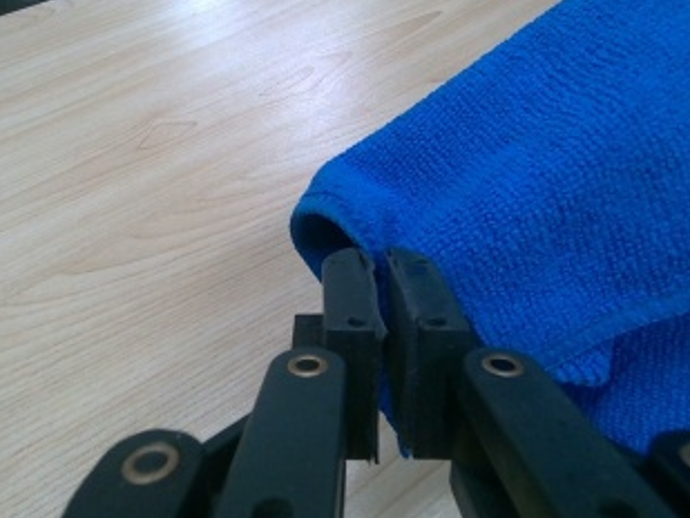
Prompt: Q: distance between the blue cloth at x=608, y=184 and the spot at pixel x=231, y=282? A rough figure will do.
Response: about 13 centimetres

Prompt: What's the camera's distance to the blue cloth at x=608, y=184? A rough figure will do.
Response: about 14 centimetres

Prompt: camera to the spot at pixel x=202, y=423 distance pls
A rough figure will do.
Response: about 15 centimetres

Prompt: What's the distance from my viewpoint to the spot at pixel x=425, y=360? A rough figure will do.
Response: about 8 centimetres

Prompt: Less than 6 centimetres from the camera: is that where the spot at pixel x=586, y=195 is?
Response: nope

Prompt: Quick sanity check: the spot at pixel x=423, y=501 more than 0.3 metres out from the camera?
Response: nope

